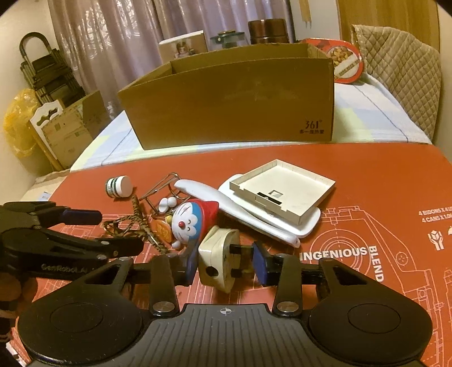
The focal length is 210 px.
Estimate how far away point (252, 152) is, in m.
0.307
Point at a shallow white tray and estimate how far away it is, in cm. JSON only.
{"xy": [282, 192], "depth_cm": 21.5}
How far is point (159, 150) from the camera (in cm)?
36.5
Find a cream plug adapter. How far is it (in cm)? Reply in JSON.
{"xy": [217, 257], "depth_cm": 11.9}
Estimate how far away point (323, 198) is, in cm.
19.9
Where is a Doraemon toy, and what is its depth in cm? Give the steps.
Pixel: (192, 220)
Edges: (170, 225), (216, 215)
Apparent size = sqrt((216 - 170)**2 + (225 - 215)**2) = 47 px
Physical size ~ 4.3 cm
Distance = focal length * physical size / apparent size = 210 * 4.3 / 47 = 19.2 cm
